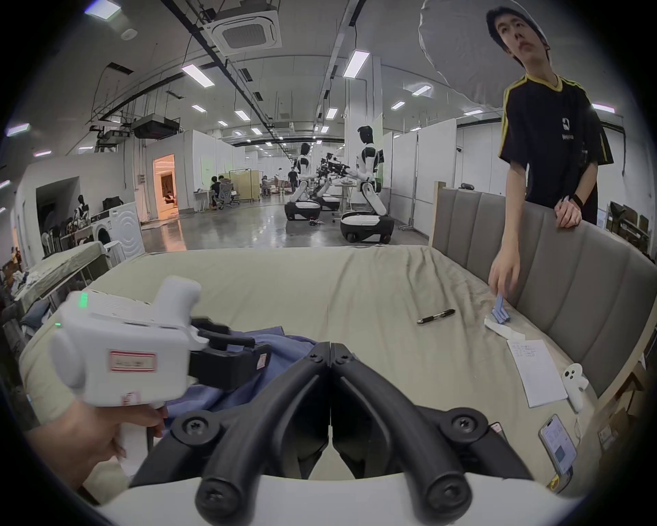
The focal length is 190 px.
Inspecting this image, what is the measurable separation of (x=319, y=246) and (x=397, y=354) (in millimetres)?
2179

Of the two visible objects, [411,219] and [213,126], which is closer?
[411,219]

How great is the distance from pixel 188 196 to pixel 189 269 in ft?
22.852

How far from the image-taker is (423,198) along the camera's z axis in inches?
108.09

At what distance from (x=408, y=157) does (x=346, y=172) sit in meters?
1.720

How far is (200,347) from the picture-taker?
181 millimetres

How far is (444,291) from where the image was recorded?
0.584 m

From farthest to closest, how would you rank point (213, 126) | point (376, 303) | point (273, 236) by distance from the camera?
point (213, 126) > point (273, 236) > point (376, 303)

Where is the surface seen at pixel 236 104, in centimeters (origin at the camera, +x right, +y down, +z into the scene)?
(-367.4, -633.7, 546.9)

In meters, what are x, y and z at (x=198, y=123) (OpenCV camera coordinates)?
(-5.485, -5.894, 5.597)

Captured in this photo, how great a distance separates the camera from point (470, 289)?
1.900 ft

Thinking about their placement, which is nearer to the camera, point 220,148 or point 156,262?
point 156,262

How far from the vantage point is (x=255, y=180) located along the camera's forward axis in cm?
676.3

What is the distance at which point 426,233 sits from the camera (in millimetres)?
2814

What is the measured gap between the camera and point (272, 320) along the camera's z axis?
46.9 centimetres

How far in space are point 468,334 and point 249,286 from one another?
671 millimetres

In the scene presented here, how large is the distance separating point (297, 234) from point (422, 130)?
265.9 cm

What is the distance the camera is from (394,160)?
3565 mm

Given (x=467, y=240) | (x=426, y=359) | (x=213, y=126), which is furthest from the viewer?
(x=213, y=126)

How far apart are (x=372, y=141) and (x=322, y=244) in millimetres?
1508

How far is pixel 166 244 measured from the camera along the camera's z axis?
276.4 centimetres

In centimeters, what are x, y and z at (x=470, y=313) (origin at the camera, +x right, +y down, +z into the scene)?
(42.0, 14.8, 46.6)

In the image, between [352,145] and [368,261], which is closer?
[368,261]
